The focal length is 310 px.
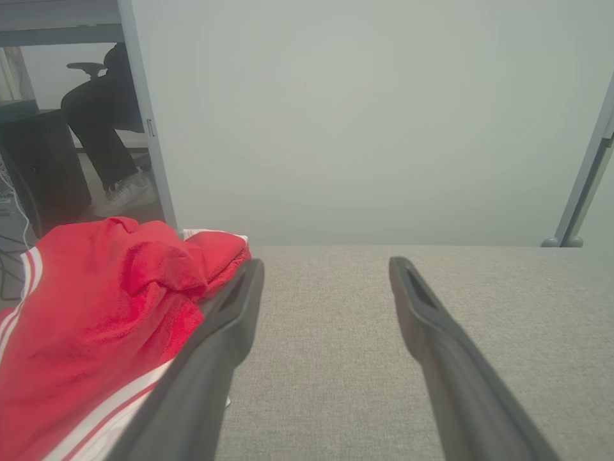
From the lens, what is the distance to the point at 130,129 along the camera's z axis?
1399mm

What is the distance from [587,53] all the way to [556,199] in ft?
1.017

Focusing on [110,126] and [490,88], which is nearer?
[490,88]

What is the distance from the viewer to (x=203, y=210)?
28.59 inches

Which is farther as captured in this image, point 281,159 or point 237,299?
point 281,159

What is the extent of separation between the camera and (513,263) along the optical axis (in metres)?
0.405

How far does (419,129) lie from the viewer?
61.6 centimetres

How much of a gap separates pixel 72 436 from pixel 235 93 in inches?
21.84

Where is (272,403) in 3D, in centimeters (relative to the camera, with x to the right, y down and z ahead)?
(-2.6, 13.0, 24.3)

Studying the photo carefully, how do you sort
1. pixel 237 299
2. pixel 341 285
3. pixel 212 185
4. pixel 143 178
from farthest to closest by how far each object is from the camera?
pixel 143 178, pixel 212 185, pixel 341 285, pixel 237 299

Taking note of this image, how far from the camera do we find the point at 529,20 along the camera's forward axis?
524 mm

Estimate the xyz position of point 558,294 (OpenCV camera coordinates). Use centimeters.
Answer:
(28.6, 7.3, 33.9)

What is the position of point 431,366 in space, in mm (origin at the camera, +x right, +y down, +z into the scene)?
(28, 31, 71)

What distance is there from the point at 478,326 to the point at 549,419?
95mm

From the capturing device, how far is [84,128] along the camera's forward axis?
1.278m

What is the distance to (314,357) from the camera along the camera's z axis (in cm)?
27.8

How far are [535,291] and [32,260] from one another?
0.504 m

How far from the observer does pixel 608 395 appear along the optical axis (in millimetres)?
225

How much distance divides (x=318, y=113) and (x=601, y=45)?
567mm

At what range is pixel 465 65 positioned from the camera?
560 millimetres

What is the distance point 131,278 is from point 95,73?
1596mm

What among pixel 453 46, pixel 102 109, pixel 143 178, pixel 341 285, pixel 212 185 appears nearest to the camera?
pixel 341 285
